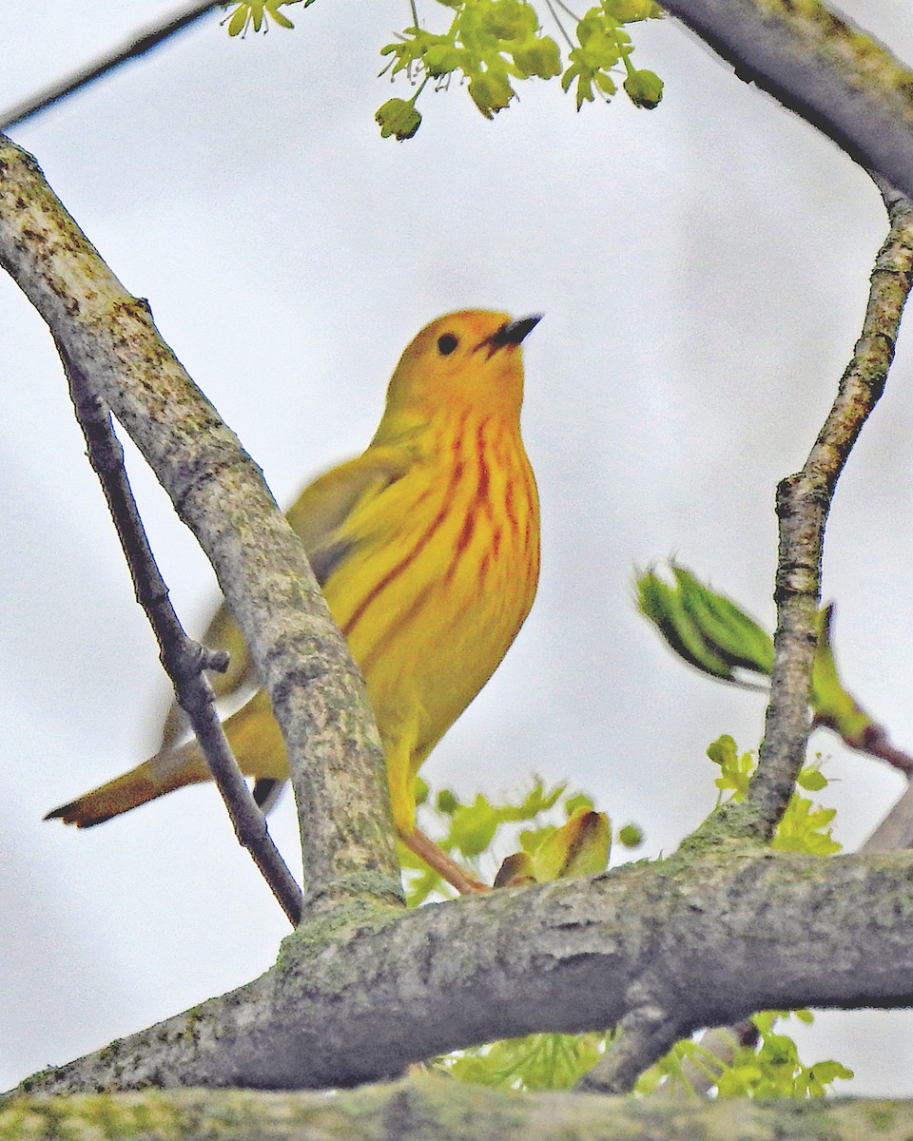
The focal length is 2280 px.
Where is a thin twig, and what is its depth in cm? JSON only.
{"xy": [177, 643], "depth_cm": 30.2}
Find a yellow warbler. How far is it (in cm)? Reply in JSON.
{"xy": [399, 570], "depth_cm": 40.3}
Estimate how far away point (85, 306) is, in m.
0.303
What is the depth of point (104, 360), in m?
0.299
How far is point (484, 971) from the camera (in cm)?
22.9
